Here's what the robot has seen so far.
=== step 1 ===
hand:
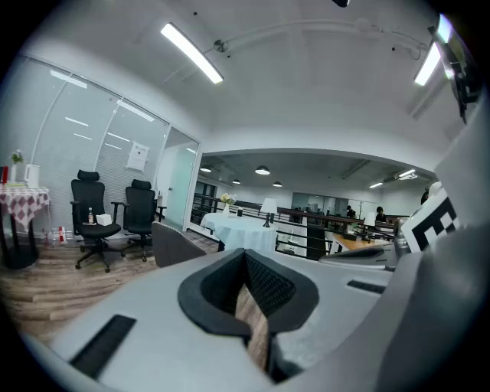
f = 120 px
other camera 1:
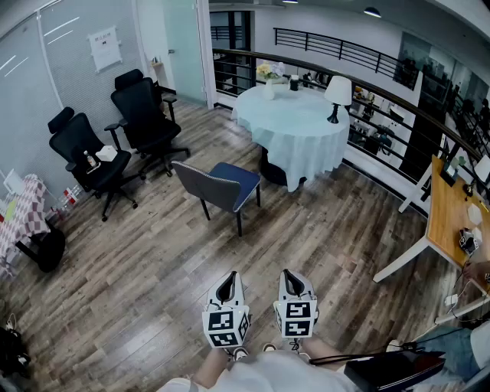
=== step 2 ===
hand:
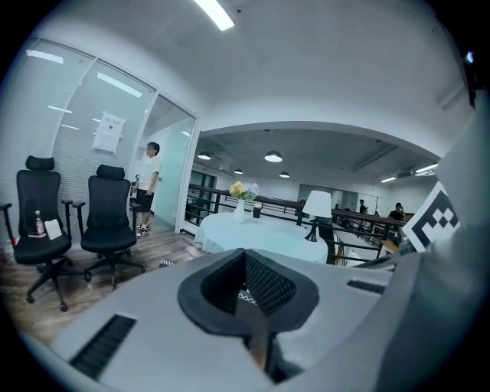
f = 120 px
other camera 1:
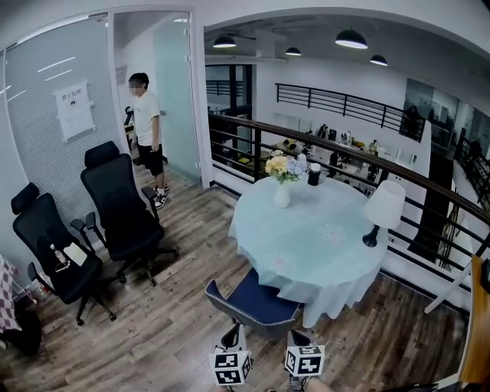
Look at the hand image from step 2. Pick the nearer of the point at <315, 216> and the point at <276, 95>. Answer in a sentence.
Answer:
Depth-wise, of the point at <315, 216> and the point at <276, 95>, the nearer is the point at <315, 216>.
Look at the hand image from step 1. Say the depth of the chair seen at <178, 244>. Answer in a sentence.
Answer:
The chair seen at <178, 244> has a depth from the camera of 60 cm.
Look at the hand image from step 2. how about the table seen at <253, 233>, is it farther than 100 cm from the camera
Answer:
no
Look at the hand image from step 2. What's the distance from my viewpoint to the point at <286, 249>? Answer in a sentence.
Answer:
In camera coordinates, the point at <286, 249> has a depth of 58 cm.
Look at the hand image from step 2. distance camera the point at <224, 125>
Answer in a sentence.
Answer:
The estimated depth of the point at <224, 125> from the camera is 199 cm.
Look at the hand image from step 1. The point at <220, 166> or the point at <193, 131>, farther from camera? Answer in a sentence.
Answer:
Of the pair the point at <220, 166> and the point at <193, 131>, the one farther out is the point at <220, 166>.
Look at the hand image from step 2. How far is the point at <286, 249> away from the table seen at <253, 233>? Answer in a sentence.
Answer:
The actual distance between the point at <286, 249> and the table seen at <253, 233> is close to 25 cm.
